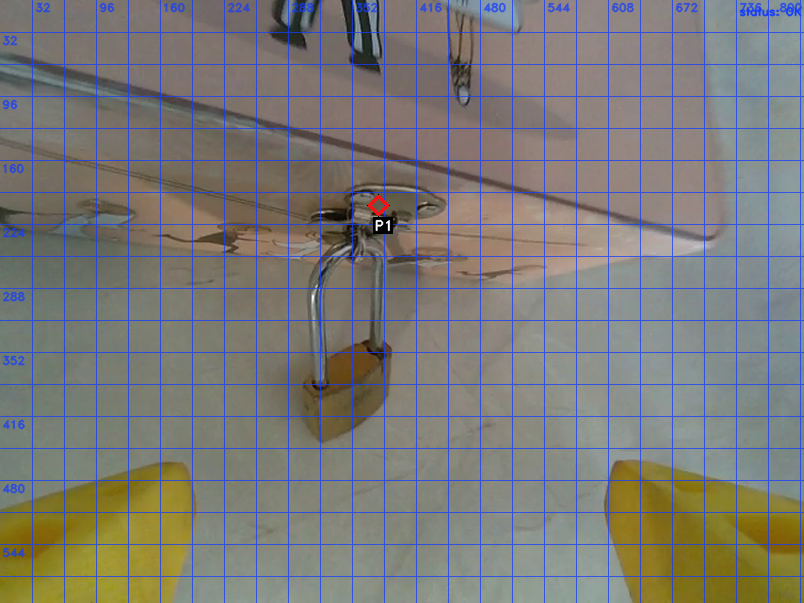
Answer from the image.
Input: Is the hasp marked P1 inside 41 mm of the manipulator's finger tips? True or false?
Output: false
